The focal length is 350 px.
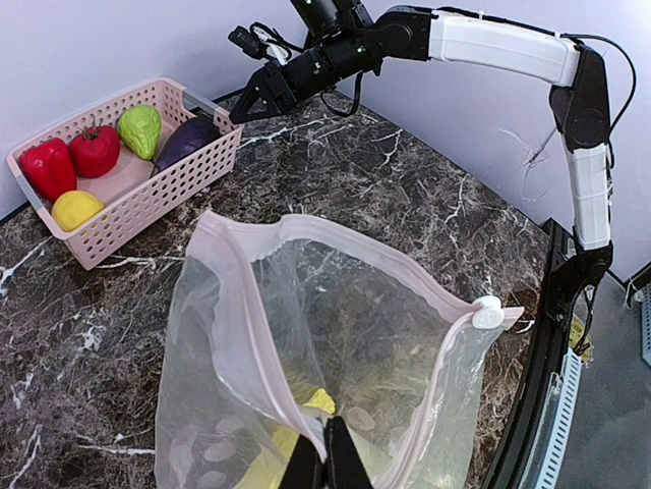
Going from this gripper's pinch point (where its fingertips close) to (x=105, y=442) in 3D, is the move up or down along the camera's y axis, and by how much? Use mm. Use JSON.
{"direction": "down", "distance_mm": 139}

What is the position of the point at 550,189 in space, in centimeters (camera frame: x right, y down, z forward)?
(53.5, -12.7, 66.8)

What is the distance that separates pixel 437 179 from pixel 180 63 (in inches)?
20.75

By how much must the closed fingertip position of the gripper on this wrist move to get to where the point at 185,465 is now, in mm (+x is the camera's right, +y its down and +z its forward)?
(-88, 89, 94)

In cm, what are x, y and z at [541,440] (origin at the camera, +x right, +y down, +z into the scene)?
(31.2, 27.0, 36.2)

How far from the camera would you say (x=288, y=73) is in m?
0.397

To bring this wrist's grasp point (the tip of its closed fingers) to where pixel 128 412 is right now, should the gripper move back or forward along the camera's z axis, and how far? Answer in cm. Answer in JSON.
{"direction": "forward", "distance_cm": 19.5}

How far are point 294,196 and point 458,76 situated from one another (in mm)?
463

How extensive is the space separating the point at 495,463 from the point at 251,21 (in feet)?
2.748

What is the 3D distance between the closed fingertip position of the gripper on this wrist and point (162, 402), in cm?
18.0

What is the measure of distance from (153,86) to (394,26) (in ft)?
1.296

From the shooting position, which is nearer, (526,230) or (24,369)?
(24,369)

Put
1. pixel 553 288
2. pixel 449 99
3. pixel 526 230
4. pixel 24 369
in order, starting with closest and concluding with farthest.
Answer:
pixel 24 369
pixel 553 288
pixel 526 230
pixel 449 99

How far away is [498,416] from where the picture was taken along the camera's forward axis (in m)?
0.377

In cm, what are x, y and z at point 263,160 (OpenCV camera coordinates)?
(-8.6, -13.9, 55.4)

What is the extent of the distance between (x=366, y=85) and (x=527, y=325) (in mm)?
636

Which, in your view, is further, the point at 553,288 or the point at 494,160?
the point at 494,160

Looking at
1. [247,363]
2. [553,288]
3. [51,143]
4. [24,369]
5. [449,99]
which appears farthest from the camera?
[449,99]

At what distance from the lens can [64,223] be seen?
0.330 m

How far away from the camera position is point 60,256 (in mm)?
362

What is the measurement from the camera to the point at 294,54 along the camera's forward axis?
0.414m

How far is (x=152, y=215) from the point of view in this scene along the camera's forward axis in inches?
16.26

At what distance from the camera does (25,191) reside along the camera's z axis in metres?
0.308

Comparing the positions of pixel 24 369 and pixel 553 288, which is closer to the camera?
pixel 24 369

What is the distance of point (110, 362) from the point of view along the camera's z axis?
0.312m

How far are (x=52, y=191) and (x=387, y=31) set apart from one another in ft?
1.497

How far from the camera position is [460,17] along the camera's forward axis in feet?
0.999
